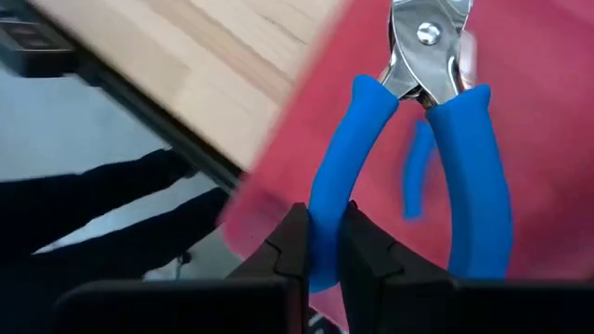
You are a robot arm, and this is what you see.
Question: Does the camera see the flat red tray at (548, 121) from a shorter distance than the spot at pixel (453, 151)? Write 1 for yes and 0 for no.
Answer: 0

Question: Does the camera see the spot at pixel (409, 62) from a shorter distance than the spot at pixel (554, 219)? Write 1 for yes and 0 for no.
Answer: 1

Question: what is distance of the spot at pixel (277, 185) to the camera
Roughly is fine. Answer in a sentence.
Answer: The distance between the camera and the spot at pixel (277, 185) comes out to 272 millimeters.

